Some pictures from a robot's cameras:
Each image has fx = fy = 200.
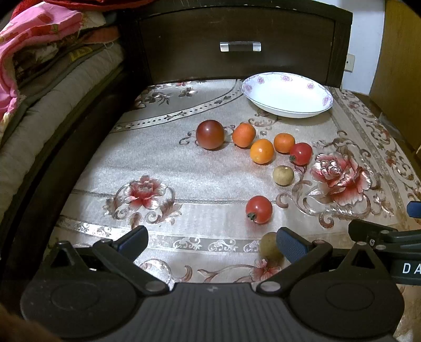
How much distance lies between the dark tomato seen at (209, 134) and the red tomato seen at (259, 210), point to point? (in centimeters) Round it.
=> Approximately 12cm
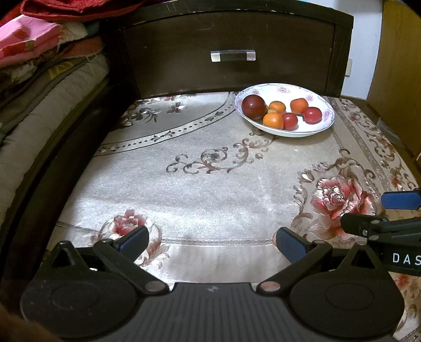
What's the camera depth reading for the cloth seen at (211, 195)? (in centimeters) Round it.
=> Approximately 23cm
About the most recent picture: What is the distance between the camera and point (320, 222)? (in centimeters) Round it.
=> Approximately 19cm
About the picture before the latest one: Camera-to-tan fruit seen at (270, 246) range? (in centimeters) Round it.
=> Approximately 16cm
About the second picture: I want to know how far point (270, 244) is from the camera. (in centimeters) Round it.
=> Approximately 19cm
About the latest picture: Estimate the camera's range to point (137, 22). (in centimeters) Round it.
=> Approximately 27cm
